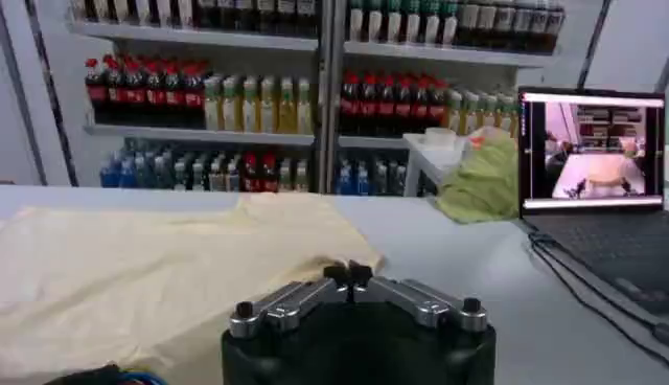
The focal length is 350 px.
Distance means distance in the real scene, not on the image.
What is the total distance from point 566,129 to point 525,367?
0.51m

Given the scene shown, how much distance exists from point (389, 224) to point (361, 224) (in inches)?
1.98

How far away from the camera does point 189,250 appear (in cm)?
49.1

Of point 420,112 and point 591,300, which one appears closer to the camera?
point 591,300

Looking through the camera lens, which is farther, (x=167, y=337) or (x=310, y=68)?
(x=310, y=68)

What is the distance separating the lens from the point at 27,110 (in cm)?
187.1

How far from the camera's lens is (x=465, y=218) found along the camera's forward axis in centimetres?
64.3

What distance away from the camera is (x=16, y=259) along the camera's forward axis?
0.44 m

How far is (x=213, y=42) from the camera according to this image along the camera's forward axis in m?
1.26

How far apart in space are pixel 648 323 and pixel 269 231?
51.2 cm

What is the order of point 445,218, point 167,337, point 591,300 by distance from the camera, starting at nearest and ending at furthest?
point 167,337 < point 591,300 < point 445,218

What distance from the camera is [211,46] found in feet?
5.05

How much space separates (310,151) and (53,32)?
1.47 meters

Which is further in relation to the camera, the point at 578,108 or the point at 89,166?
the point at 89,166

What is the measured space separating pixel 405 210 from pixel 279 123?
34.58 inches

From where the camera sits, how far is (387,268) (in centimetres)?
48.7

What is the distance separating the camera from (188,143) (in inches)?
63.43

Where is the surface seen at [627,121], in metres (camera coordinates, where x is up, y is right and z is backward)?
(0.158, 0.592, -0.701)

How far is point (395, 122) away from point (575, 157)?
2.711ft

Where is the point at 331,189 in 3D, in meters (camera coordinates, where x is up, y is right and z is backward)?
(0.039, -0.028, -1.443)

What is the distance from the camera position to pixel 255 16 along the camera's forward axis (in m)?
1.28

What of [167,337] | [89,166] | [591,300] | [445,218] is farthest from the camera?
[89,166]

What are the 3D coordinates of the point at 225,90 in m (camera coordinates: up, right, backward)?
(0.421, -0.440, -1.339)
